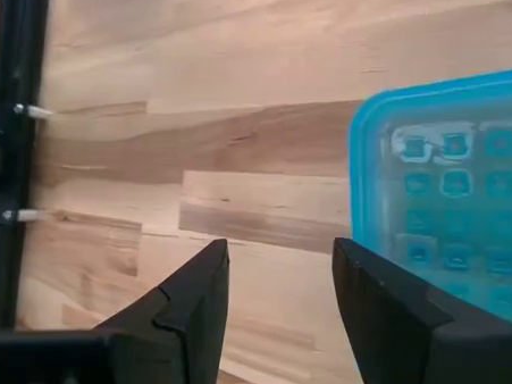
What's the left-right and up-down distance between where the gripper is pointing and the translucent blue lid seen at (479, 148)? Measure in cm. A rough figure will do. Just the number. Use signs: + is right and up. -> (+10, +1)
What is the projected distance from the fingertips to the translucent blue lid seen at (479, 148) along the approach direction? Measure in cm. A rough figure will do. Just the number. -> 7
